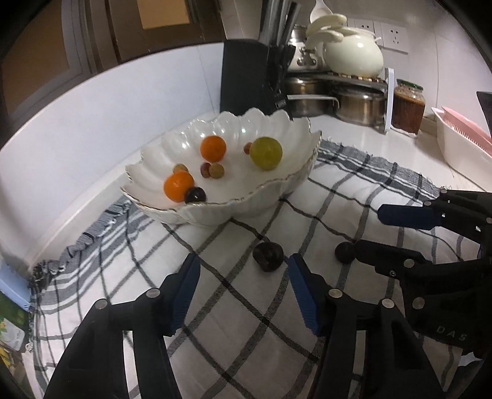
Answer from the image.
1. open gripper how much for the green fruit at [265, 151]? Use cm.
4.7
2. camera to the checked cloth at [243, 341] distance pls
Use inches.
5.0
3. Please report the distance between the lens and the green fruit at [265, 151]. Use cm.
25.5
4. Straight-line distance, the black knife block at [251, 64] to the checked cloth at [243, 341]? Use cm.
40.7
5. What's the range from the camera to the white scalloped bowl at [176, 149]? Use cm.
33.0
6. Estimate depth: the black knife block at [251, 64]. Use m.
0.277
